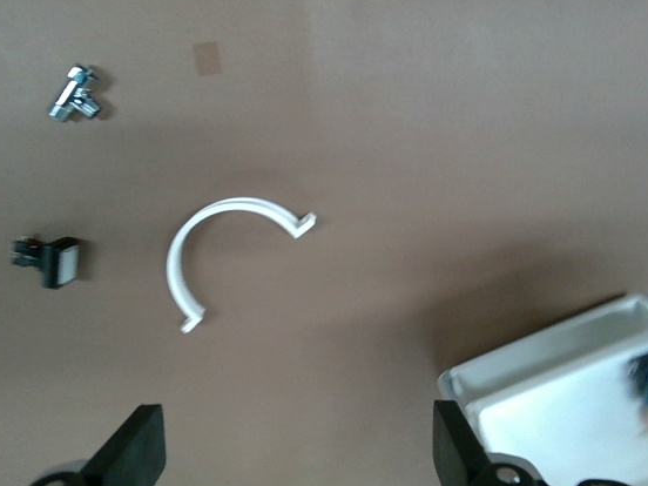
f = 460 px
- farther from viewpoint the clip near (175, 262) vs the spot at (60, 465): spot at (60, 465)
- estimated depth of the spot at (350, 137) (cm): 47.9
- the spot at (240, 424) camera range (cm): 59.6
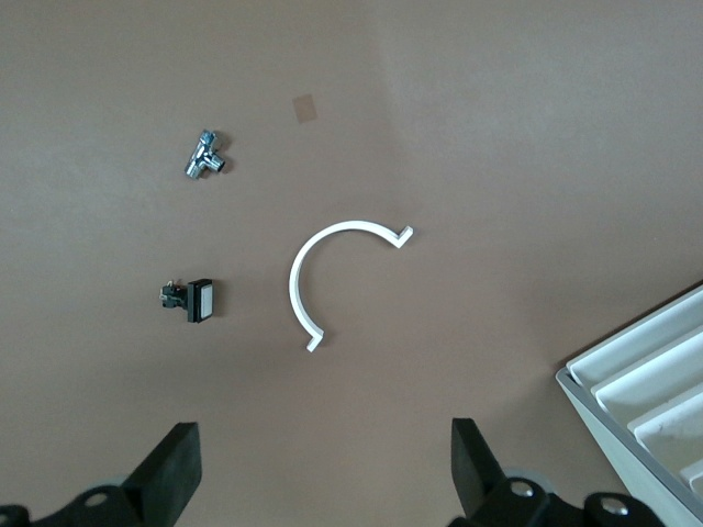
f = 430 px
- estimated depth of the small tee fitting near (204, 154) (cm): 50.7
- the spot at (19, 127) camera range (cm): 51.8
